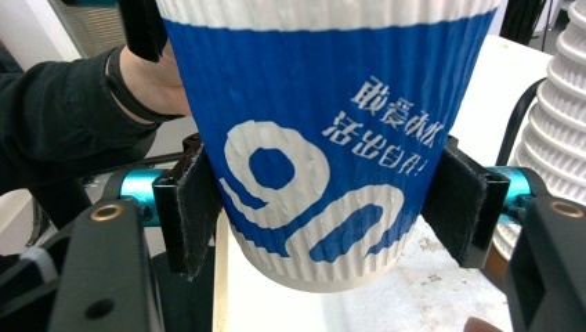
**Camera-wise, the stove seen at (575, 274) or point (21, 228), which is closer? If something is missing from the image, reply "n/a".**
n/a

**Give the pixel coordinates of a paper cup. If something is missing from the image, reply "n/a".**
(310, 137)

